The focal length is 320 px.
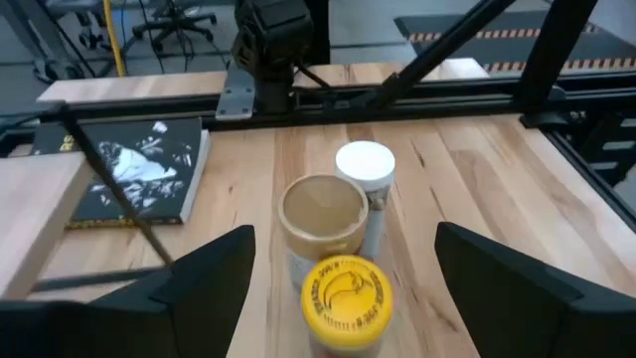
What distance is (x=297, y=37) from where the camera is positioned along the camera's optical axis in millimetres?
371

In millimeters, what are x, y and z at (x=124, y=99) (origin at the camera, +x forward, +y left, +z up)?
(481, 295, 124)

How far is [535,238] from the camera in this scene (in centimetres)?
31.7

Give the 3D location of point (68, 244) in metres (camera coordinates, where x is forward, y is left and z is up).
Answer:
(0.322, 0.256, -0.062)

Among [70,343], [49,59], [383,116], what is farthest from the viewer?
[49,59]

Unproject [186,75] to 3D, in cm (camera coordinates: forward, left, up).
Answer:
(57.6, 24.1, 19.3)

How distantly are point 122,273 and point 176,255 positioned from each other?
0.05 m

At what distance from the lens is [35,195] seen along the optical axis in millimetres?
170

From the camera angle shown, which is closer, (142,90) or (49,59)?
(142,90)

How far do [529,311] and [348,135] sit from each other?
385 millimetres

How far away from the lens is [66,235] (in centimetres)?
33.0

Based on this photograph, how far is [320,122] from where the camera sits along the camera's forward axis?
45.4 cm

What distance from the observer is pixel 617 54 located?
2.15m

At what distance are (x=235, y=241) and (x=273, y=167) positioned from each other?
0.31 meters

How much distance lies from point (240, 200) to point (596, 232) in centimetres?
37.0

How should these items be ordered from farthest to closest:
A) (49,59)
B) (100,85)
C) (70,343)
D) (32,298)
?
(49,59), (100,85), (32,298), (70,343)

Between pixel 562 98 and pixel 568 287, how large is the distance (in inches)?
20.03

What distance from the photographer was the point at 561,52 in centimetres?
40.4

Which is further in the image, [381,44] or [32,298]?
[381,44]

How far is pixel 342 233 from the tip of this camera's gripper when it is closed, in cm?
8.3

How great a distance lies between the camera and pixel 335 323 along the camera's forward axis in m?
0.16

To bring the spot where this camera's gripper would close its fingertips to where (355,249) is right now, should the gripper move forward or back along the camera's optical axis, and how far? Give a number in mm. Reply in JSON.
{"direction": "forward", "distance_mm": 94}

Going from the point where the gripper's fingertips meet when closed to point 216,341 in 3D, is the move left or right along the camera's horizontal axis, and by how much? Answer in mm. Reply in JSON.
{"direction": "left", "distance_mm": 35}

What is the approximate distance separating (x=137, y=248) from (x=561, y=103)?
1.878 ft

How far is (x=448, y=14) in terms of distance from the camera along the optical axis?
2.81m

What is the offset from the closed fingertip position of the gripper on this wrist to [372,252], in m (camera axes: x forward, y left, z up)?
(0.183, -0.037, -0.044)
